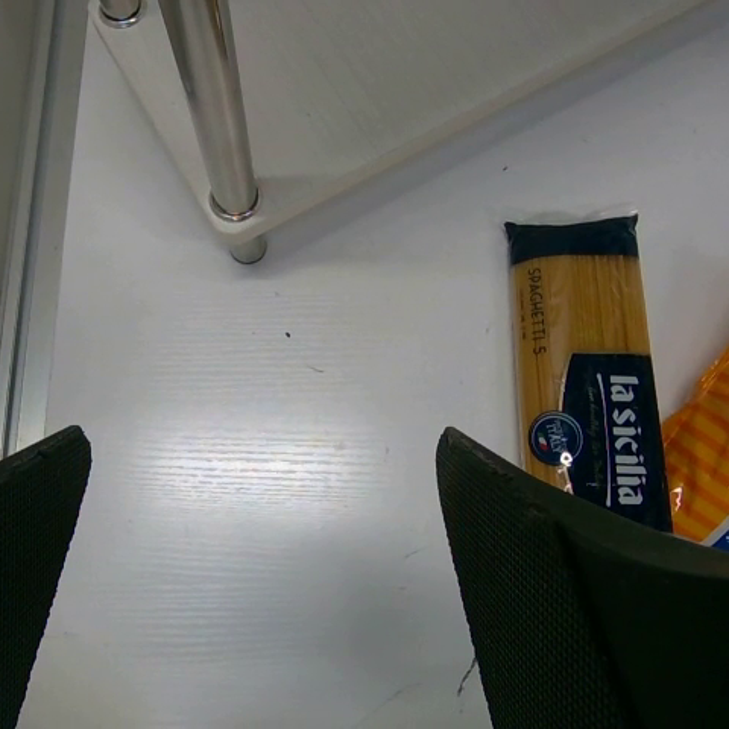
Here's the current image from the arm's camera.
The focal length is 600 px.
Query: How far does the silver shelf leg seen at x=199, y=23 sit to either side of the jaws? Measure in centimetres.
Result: 2.5 centimeters to the left
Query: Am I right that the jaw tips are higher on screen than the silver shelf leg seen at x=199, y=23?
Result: No
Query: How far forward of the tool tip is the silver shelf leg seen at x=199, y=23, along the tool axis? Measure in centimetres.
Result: About 14.6 centimeters
